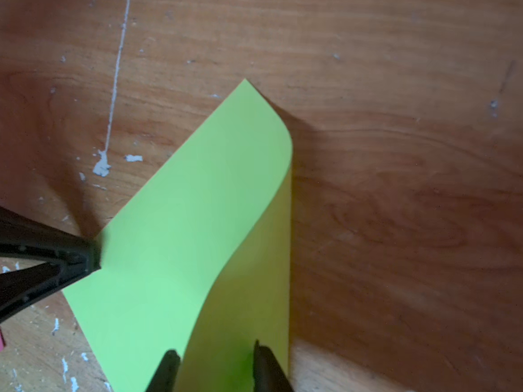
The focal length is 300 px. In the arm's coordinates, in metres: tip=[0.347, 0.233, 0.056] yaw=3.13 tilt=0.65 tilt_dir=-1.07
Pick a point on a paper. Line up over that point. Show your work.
Paper: at (196, 241)
Spot straight below the gripper: (219, 366)
Gap right in the image ≈ -0.025 m
Gap up in the image ≈ 0.035 m
Image right, in the arm's axes = (cos(yaw), sin(yaw)) = (cos(3.13), sin(3.13)) = (-1.000, 0.012)
Image up, in the arm's axes = (-sin(yaw), cos(yaw)) = (-0.012, -1.000)
Move = gap right × image right + gap up × image up = -0.025 × (-1.000, 0.012) + 0.035 × (-0.012, -1.000) = (0.025, -0.035) m
Target = tip + move = (0.347, 0.233) + (0.025, -0.035) = (0.372, 0.198) m
Length of the move = √(0.025² + (-0.035)²) = 0.043 m
Already lined up (within 0.02 m)? 0.043 ≥ 0.02, so no
